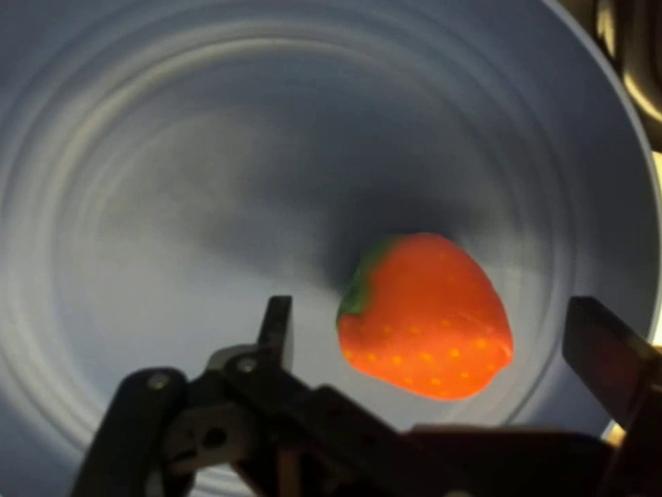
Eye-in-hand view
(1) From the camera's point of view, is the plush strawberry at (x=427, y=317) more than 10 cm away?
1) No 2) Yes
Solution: 2) Yes
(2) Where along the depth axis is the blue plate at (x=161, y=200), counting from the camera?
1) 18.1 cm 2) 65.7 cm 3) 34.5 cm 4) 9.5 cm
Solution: 1) 18.1 cm
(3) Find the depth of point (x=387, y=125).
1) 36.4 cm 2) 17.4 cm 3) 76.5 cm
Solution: 2) 17.4 cm
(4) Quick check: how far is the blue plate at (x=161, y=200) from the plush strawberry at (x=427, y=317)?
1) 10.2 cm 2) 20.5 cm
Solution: 1) 10.2 cm
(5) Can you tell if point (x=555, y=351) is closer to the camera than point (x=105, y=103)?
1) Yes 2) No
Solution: 2) No
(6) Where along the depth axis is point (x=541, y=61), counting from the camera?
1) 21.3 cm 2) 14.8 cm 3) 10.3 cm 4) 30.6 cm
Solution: 2) 14.8 cm
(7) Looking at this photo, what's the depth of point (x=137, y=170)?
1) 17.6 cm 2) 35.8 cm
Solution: 1) 17.6 cm
